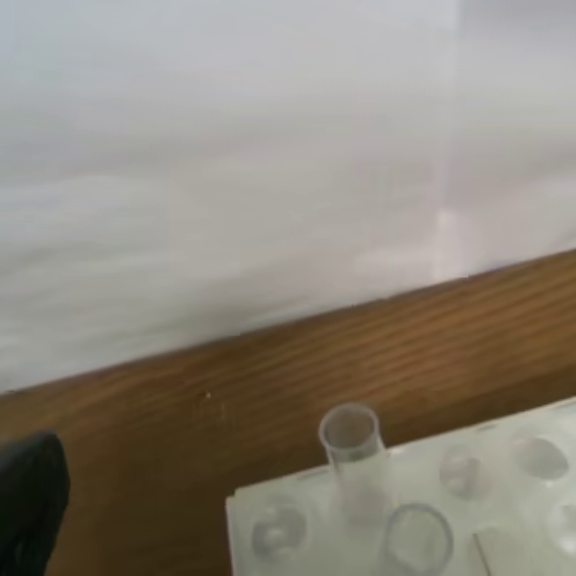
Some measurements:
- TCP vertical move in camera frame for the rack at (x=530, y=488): down
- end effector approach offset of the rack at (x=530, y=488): 6.3 centimeters
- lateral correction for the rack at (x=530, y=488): 5.6 centimeters to the right
